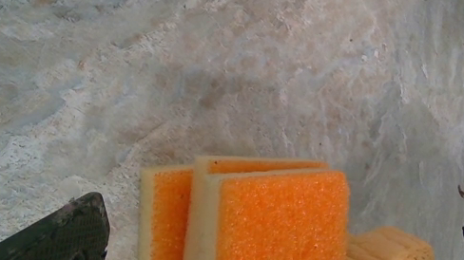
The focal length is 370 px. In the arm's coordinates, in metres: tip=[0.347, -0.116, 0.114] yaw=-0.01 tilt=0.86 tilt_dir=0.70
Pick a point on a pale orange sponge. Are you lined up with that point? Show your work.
Pale orange sponge: at (207, 164)
Spot straight below the gripper: (136, 160)
Error right in the image ~ 0.017 m
Error up in the image ~ 0.000 m
Image right, in the arm's axes = (cos(yaw), sin(yaw)) = (cos(-0.01), sin(-0.01)) = (1.000, -0.010)
Image up, in the arm's axes = (-sin(yaw), cos(yaw)) = (0.010, 1.000)
Move = error right * image right + error up * image up = 0.017 * (1.000, -0.010) + 0.000 * (0.010, 1.000) = (0.017, 0.000) m
Target = tip + move = (0.347, -0.116) + (0.017, 0.000) = (0.364, -0.116) m
Distance to move = sqrt(0.017**2 + 0.000**2) = 0.017 m
Lined up (within 0.02 m)? 0.017 < 0.02, so yes
